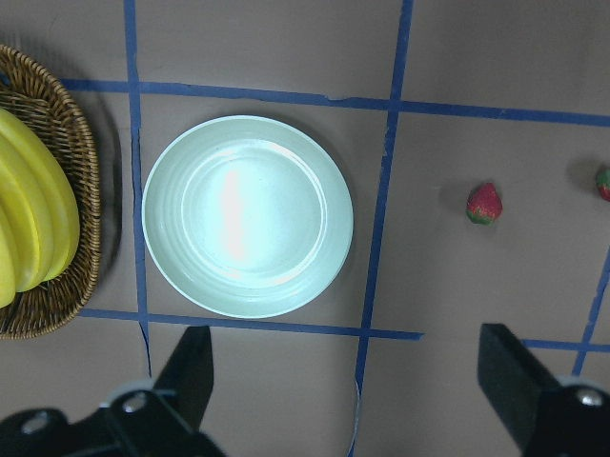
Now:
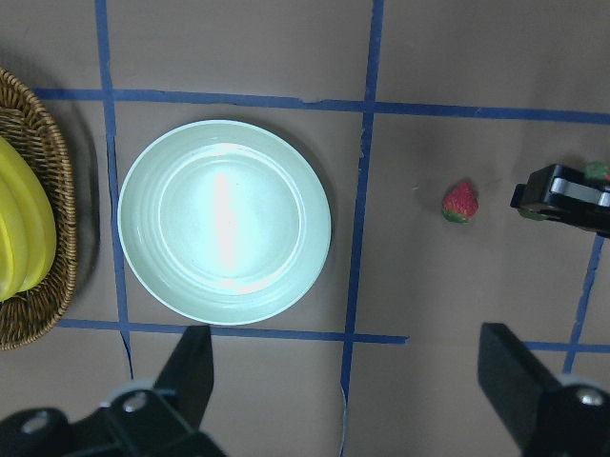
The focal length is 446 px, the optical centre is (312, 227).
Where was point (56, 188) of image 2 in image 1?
[81, 179]
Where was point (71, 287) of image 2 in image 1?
[93, 277]
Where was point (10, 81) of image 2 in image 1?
[39, 71]
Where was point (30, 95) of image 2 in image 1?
[59, 86]
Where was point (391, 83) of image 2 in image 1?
[417, 82]
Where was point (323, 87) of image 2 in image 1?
[349, 84]
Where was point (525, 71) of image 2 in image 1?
[551, 74]
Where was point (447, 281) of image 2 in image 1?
[464, 280]
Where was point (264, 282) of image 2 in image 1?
[284, 277]
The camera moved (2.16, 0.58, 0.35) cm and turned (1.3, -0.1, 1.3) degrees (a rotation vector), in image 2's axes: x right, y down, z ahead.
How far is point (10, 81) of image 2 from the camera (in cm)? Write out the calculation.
Same point in image 1: (39, 71)
Lens distortion: small
Without the rotation = (39, 71) rotated by (-1.3, 0.1, -1.3) degrees = (39, 89)
Shift in x = 39 - 10 = 29 px
Pixels from centre = 39 - 312 = -273 px
Depth = (focal length * move right - pixels from centre * move ahead) / shift = (446 * 2.16 - (-273) * 0.35) / 29 = (963.36 - (-95.55)) / 29 = 1058.91 / 29 = 36.5 cm
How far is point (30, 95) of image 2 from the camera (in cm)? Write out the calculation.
Same point in image 1: (59, 86)
Lens distortion: small
Without the rotation = (59, 86) rotated by (-1.3, 0.1, -1.3) degrees = (59, 103)
Shift in x = 59 - 30 = 29 px
Pixels from centre = 59 - 312 = -253 px
Depth = (focal length * move right - pixels from centre * move ahead) / shift = (446 * 2.16 - (-253) * 0.35) / 29 = (963.36 - (-88.55)) / 29 = 1051.91 / 29 = 36.3 cm
